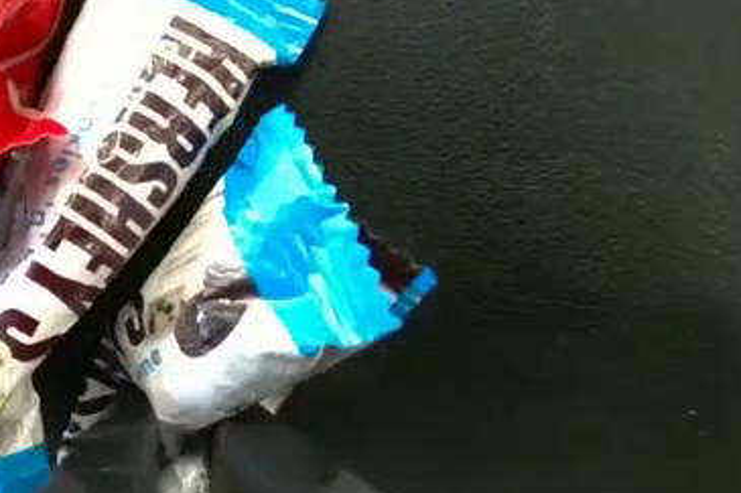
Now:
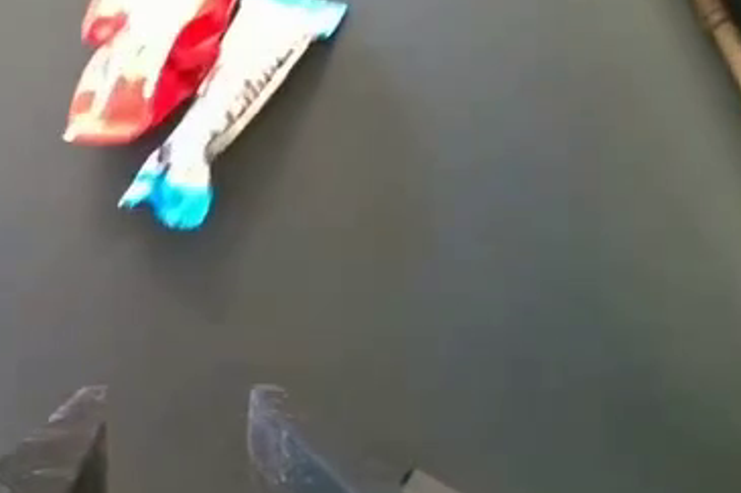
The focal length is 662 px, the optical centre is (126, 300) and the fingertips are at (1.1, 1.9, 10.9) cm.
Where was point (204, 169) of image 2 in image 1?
[25, 406]
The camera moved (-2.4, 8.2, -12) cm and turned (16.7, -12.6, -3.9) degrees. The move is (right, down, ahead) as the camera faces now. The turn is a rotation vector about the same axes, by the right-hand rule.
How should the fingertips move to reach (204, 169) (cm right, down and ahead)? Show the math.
Match in image 1: (25, 406)
Lens distortion: small
Without the rotation = (25, 406) rotated by (-16.7, 12.6, 3.9) degrees = (155, 615)
Parallax in y = 615 - 169 = 446 px
Pixels from centre = 615 - 300 = 315 px
Depth = (focal length · move down - pixels from centre · move ahead) / parallax = (662 · 8.2 - 315 · (-12)) / 446 = (5428.4 - (-3780)) / 446 = 9208.4 / 446 = 20.6 cm
Right of the camera = (x - centre x) · depth / focal length = (204 - 126) · 20.6 / 662 = 2.4 cm
Down from the camera = (y - centre y) · depth / focal length = (169 - 300) · 20.6 / 662 = -4.1 cm
Offset = (right, down, depth) - fingertips = (2.4, -4.1, 20.6) - (1.1, 1.9, 10.9) = (1.3, -6.0, 9.7) cm
If I closed now, would that point be between the fingertips? no
